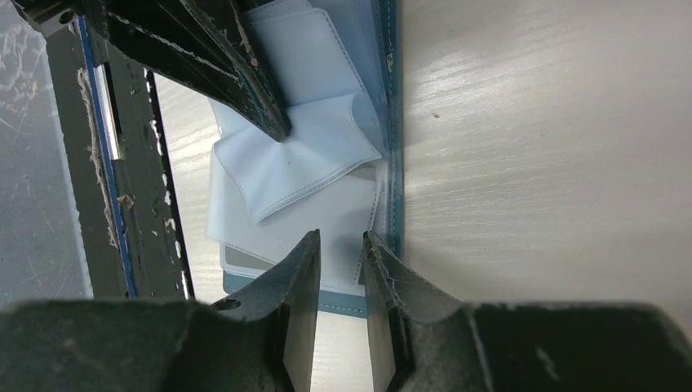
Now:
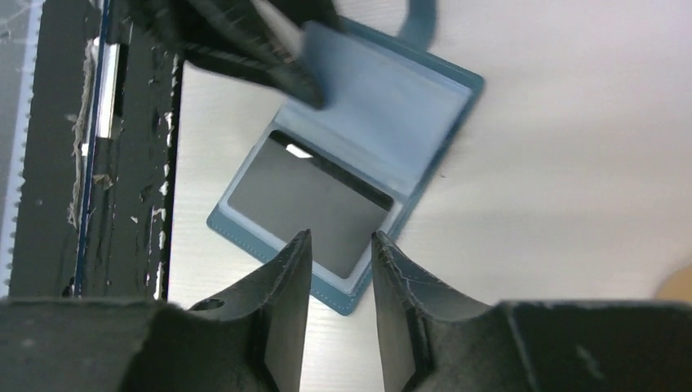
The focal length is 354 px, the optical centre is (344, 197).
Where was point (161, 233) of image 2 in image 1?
[176, 242]
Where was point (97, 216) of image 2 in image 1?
[130, 234]
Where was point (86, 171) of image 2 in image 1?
[111, 195]
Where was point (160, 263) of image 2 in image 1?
[182, 271]
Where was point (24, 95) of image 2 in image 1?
[59, 136]
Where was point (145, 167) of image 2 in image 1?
[150, 181]
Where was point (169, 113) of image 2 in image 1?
[153, 121]
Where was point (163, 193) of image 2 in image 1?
[168, 203]
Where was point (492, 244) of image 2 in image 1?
[524, 199]
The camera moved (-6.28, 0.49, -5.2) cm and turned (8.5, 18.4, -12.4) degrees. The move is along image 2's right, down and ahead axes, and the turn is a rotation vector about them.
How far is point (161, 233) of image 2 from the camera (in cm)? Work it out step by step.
Same point in image 1: (176, 242)
Lens distortion: small
Without the rotation = (176, 242) rotated by (-8.5, -18.4, 12.4) degrees = (-17, 253)
Shift in x = -17 - 161 = -178 px
Pixels from centre = -17 - 344 = -361 px
Depth = (focal length × move right - pixels from centre × move ahead) / shift = (354 × (-6.28) - (-361) × (-5.2)) / (-178) = (-2223.12 - 1877.2) / (-178) = -4100.32 / (-178) = 23.0 cm
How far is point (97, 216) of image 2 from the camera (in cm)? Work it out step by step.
Same point in image 1: (130, 234)
Lens distortion: small
Without the rotation = (130, 234) rotated by (-8.5, -18.4, 12.4) degrees = (-90, 230)
Shift in x = -90 - 97 = -187 px
Pixels from centre = -90 - 344 = -434 px
Depth = (focal length × move right - pixels from centre × move ahead) / shift = (354 × (-6.28) - (-434) × (-5.2)) / (-187) = (-2223.12 - 2256.8) / (-187) = -4479.92 / (-187) = 24.0 cm
